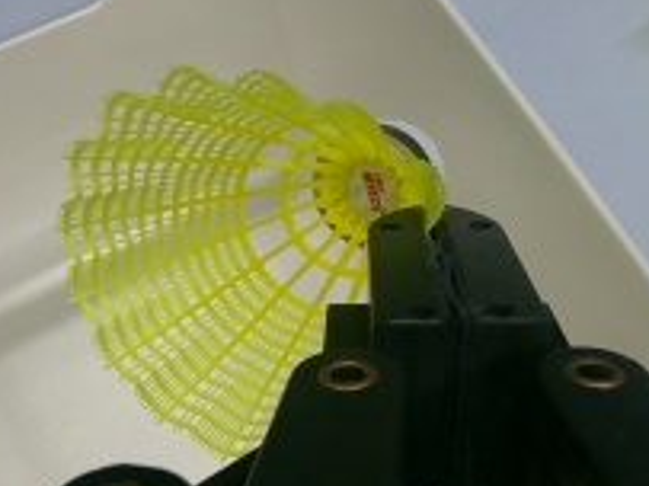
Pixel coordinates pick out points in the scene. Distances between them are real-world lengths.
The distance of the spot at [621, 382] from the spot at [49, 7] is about 20 cm.
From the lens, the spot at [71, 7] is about 22 cm away.
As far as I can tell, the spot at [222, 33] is 25 cm from the camera.
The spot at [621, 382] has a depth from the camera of 7 cm.
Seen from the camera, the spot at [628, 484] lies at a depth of 6 cm.
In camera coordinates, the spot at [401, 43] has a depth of 18 cm.
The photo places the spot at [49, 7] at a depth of 21 cm.
